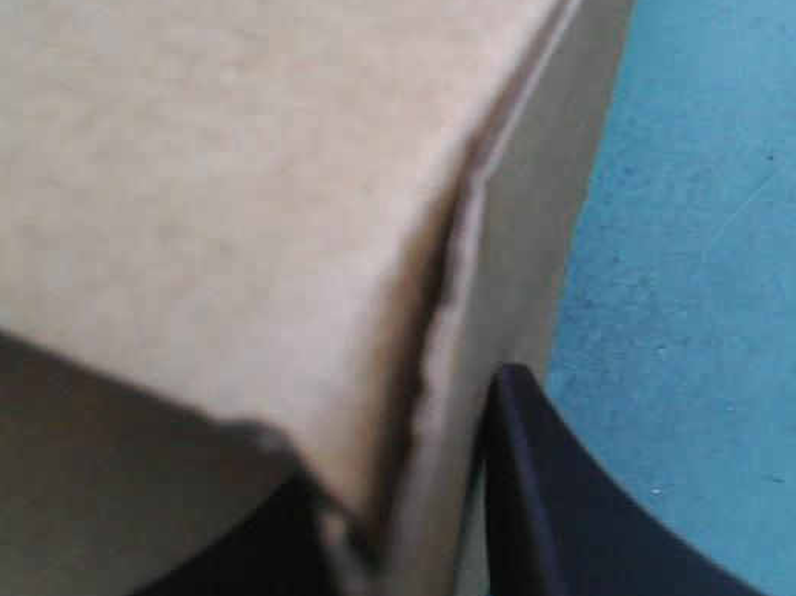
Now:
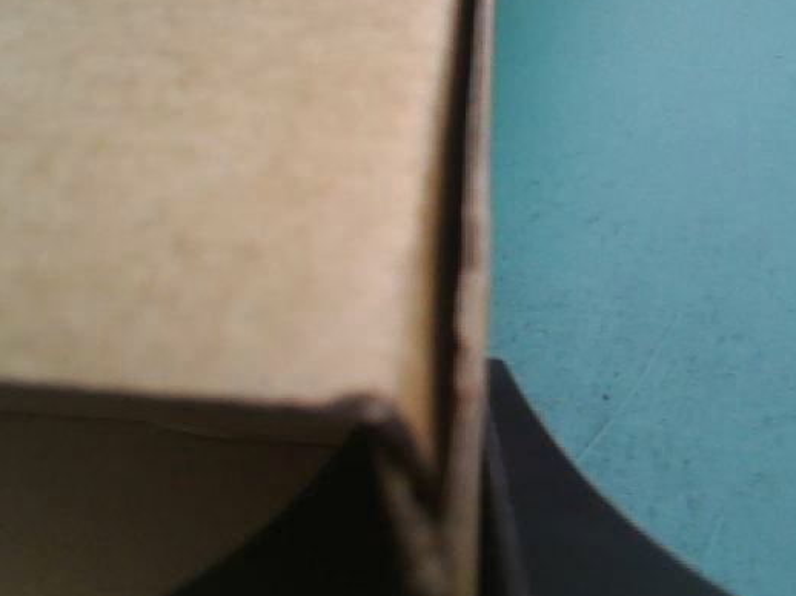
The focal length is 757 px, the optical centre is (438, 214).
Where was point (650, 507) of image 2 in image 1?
out of view
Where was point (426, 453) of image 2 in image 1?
on the gripper
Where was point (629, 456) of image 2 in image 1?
[791, 201]
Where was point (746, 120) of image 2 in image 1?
out of view
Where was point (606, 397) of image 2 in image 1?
[771, 157]
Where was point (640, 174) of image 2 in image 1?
out of view
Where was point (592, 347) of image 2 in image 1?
[758, 120]
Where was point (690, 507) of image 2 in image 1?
out of view
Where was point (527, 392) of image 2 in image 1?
[697, 152]
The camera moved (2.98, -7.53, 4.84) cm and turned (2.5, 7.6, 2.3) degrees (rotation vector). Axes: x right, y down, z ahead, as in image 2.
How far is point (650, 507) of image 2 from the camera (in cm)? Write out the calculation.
Same point in image 1: out of view, so can't triangulate
Depth ≈ 23.7 cm
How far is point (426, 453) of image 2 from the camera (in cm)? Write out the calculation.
Same point in image 1: it moves with the camera, so can't triangulate
Depth ≈ 9.4 cm
